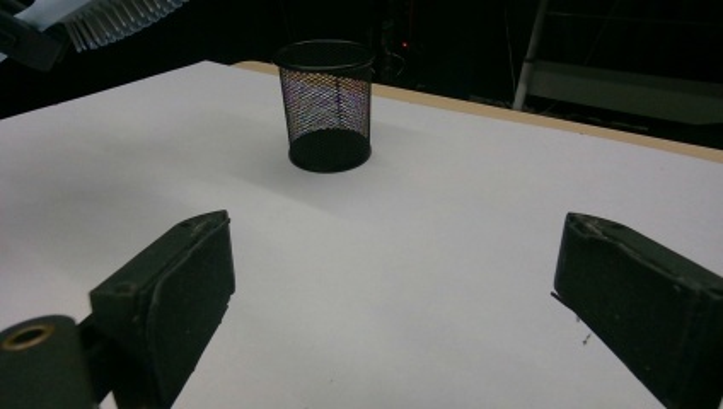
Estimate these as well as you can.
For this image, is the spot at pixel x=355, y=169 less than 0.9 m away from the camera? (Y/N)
Y

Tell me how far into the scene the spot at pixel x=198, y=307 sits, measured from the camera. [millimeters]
Looks like 73 mm.

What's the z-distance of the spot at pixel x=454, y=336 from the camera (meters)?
Close to 0.206 m.

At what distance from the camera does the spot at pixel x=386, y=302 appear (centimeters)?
Close to 22.5 cm.

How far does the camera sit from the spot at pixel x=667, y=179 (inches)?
Somewhere near 13.0 in.

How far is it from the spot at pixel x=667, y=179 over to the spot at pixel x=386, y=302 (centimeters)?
About 29.2 cm, straight-line.

